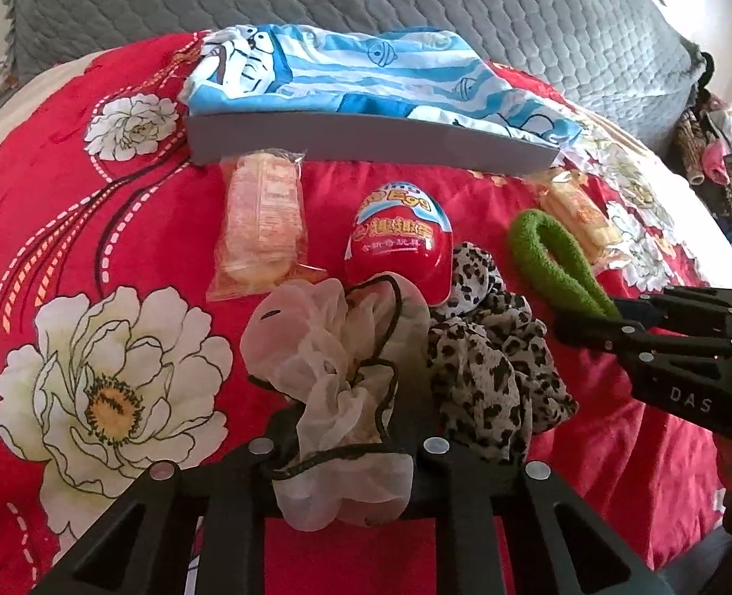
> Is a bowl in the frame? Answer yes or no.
no
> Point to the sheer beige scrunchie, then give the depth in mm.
[336, 369], 92 mm
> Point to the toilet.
I can't find the toilet in this picture.
